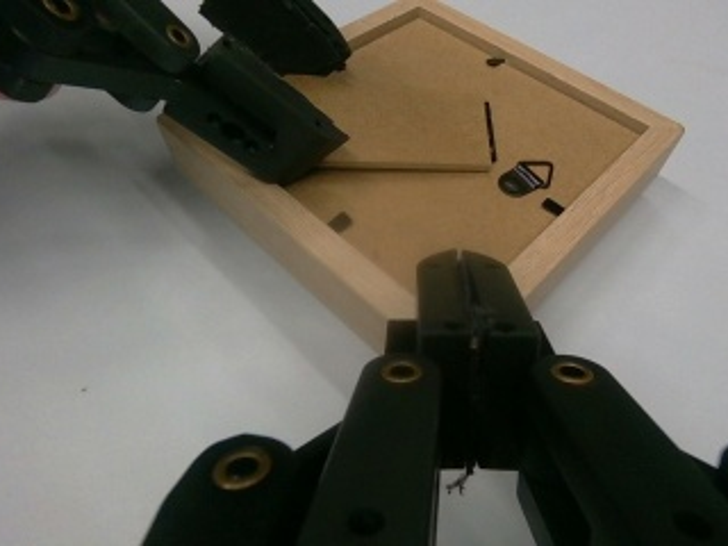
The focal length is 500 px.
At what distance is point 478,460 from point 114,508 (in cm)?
9.2

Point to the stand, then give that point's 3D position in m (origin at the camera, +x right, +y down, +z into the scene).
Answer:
(406, 164), at (0.013, -0.032, 0.145)

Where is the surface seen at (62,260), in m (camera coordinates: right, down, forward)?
(-0.094, -0.004, 0.164)

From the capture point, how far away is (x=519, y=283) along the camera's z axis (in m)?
0.119

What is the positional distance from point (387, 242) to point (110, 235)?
9.7cm

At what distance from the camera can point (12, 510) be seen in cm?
12.2

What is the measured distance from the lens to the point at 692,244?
161 mm

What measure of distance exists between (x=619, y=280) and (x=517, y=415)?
102mm

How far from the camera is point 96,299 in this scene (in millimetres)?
156

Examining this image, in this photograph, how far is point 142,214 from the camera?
0.175m

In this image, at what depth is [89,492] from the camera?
0.406 ft

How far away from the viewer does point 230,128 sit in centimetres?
13.4

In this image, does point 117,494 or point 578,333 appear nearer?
point 117,494

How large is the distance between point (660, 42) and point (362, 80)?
171mm

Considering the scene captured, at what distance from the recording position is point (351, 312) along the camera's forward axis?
131 mm

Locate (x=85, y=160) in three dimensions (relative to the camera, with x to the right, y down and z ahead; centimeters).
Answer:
(-10.2, -4.2, 19.2)

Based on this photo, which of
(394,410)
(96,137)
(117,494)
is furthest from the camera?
(96,137)

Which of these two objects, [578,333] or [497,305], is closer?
[497,305]
